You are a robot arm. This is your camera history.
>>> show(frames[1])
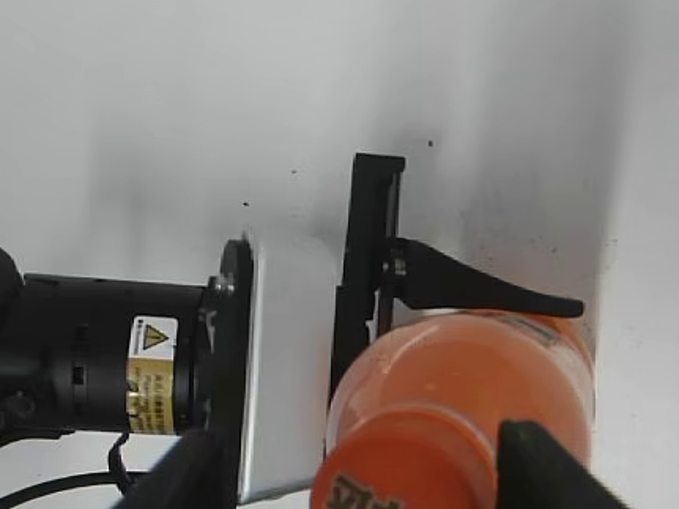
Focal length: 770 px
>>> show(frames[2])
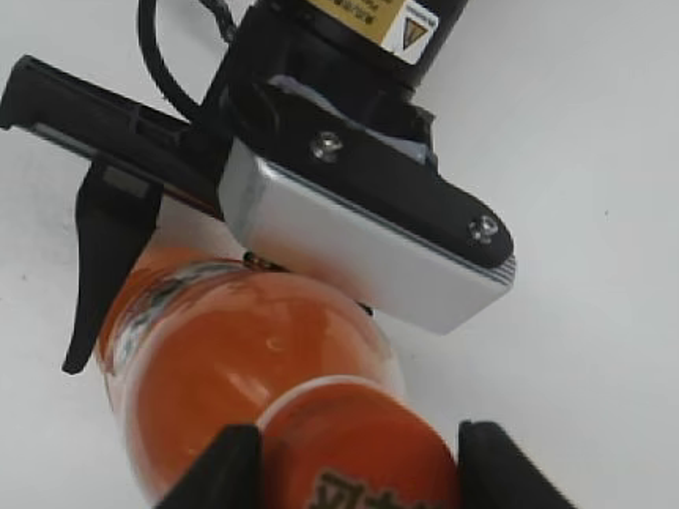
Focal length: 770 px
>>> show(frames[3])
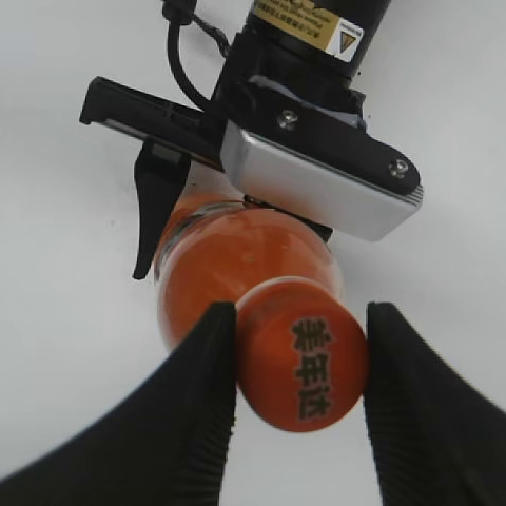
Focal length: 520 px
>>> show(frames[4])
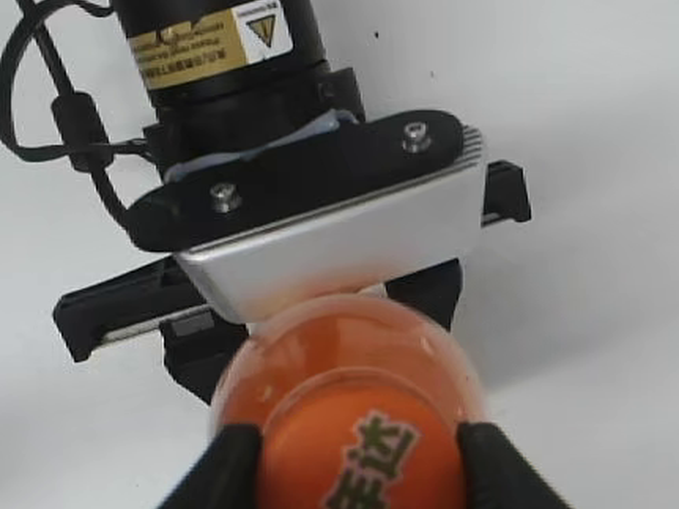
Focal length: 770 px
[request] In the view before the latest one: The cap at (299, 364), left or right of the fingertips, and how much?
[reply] Left 0.1cm.
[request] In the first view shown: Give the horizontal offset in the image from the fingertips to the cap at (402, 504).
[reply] Right 0.6cm.
